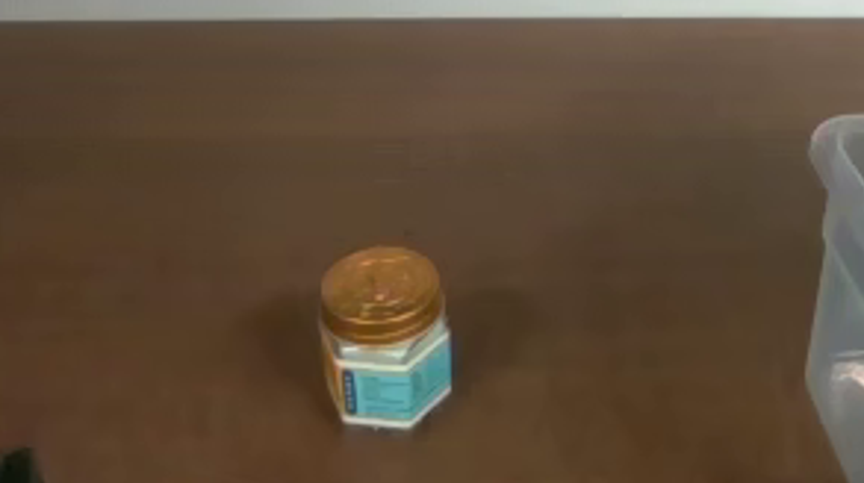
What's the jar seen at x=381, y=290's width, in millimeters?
41
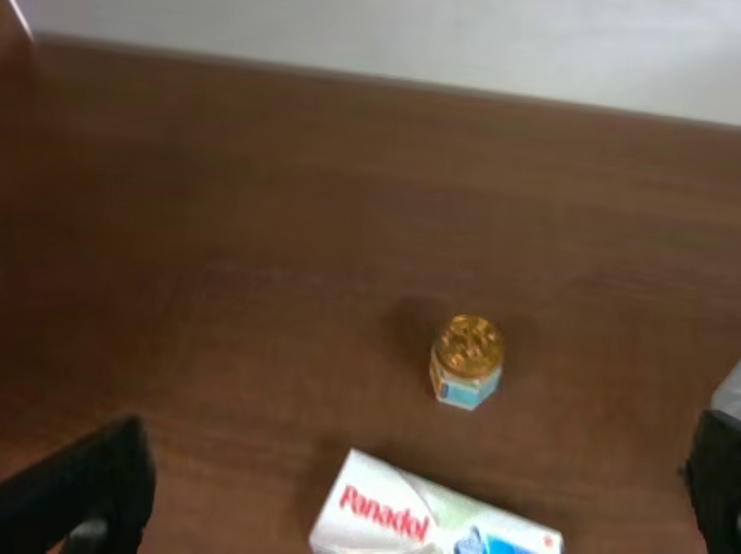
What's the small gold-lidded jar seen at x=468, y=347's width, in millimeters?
41
